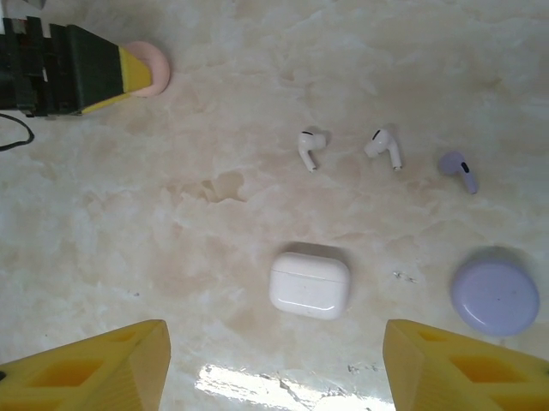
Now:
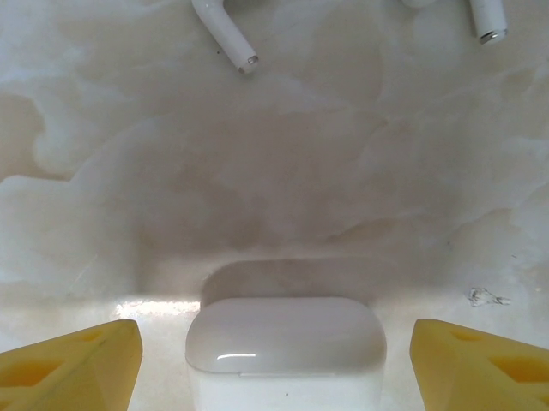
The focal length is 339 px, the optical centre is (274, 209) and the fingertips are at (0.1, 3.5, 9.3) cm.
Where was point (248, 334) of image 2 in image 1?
[294, 260]
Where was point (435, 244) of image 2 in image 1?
[380, 246]
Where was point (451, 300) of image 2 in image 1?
[387, 275]
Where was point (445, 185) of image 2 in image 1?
[384, 222]
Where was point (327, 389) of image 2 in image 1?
[321, 286]
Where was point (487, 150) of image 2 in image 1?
[402, 210]
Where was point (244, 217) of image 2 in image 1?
[303, 224]
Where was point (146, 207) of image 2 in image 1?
[269, 215]
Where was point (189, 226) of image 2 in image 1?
[283, 224]
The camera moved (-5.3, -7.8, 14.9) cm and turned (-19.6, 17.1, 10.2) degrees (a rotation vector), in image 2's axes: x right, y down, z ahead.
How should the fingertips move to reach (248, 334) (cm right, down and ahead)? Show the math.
In image 1: (294, 260)
Lens distortion: small
With the camera's turn undone = (294, 260) rotated by (19.6, -17.1, -10.2) degrees = (189, 147)
Disparity in y = 147 - 334 = -187 px
Pixels from centre = 147 - 209 = -62 px
Depth = (focal length · move down - pixels from centre · move ahead) / disparity = (339 · (-7.8) - (-62) · 14.9) / (-187) = (-2644.2 - (-923.8)) / (-187) = -1720.4 / (-187) = 9.2 cm
Right of the camera = (x - centre x) · depth / focal length = (248 - 274) · 9.2 / 339 = -0.7 cm
Down from the camera = (y - centre y) · depth / focal length = (334 - 209) · 9.2 / 339 = 3.4 cm
From the fingertips = (right, down, depth) - fingertips = (-0.7, 3.4, 9.2) - (0.1, 3.5, 9.3) = (-0.8, -0.1, -0.1) cm
Would closing now pinch that exact spot? yes
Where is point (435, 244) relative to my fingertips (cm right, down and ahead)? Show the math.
In image 1: (380, 246)
Lens distortion: small
With the camera's turn undone = (380, 246) rotated by (19.6, -17.1, -10.2) degrees = (271, 119)
Disparity in x = 271 - 435 = -164 px
Pixels from centre = 271 - 274 = -3 px
Depth = (focal length · move right - pixels from centre · move ahead) / disparity = (339 · (-5.3) - (-3) · 14.9) / (-164) = (-1796.7 - (-44.7)) / (-164) = -1752 / (-164) = 10.7 cm
Right of the camera = (x - centre x) · depth / focal length = (435 - 274) · 10.7 / 339 = 5.1 cm
Down from the camera = (y - centre y) · depth / focal length = (244 - 209) · 10.7 / 339 = 1.1 cm
From the fingertips = (right, down, depth) - fingertips = (5.1, 1.1, 10.7) - (0.1, 3.5, 9.3) = (5.0, -2.4, 1.4) cm
Would closing now pinch that exact spot? no
